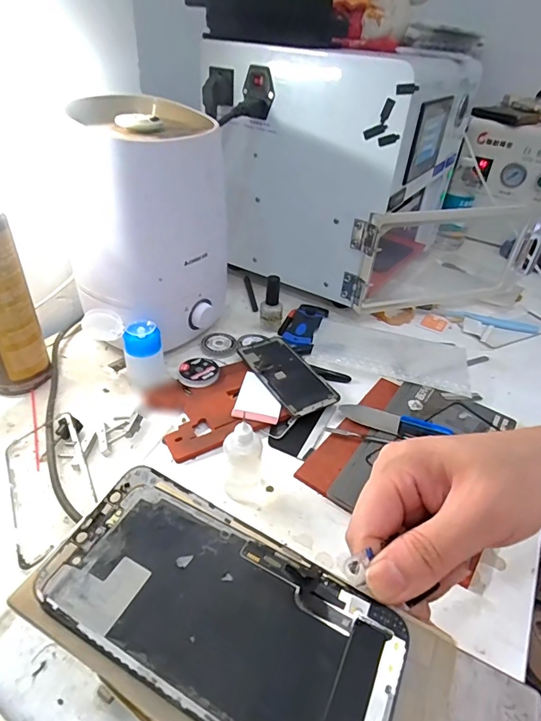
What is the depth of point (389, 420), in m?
0.475
